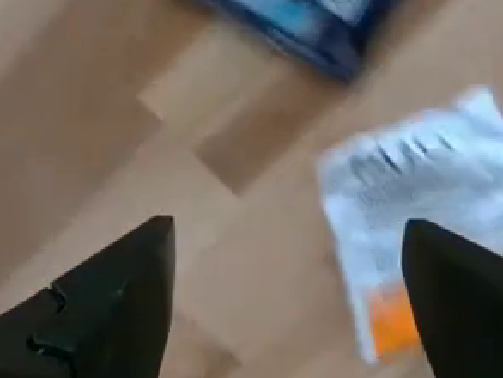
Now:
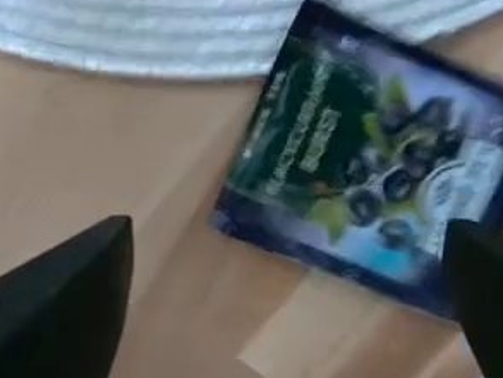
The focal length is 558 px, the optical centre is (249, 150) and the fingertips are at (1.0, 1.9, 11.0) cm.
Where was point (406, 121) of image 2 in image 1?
out of view
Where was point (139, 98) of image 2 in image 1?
out of view
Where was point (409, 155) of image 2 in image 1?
out of view
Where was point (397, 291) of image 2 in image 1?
[295, 46]
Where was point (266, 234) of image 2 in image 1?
out of view
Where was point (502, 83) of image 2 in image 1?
out of view
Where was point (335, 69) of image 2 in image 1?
out of view
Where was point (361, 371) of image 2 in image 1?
[252, 124]
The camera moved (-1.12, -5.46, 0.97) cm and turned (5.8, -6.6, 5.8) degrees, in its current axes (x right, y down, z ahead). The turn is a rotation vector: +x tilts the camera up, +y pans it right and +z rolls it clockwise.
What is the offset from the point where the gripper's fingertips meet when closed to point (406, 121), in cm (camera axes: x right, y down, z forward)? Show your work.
In image 1: out of view, so can't triangulate
Estimated depth: about 14.5 cm
Right of the camera = (x - centre x) * depth / focal length = (406 - 249) * 14.5 / 558 = 4.1 cm
Down from the camera = (y - centre y) * depth / focal length = (121 - 150) * 14.5 / 558 = -0.8 cm
Offset = (right, down, depth) - fingertips = (4.1, -0.8, 14.5) - (1.0, 1.9, 11.0) = (3.1, -2.7, 3.5) cm
Between the fingers? no
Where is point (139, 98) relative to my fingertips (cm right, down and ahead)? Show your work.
In image 1: out of view, so can't triangulate
Estimated depth: about 14.5 cm
Right of the camera = (x - centre x) * depth / focal length = (139 - 249) * 14.5 / 558 = -2.9 cm
Down from the camera = (y - centre y) * depth / focal length = (98 - 150) * 14.5 / 558 = -1.4 cm
Offset = (right, down, depth) - fingertips = (-2.9, -1.4, 14.5) - (1.0, 1.9, 11.0) = (-3.9, -3.3, 3.5) cm
Between the fingers? no
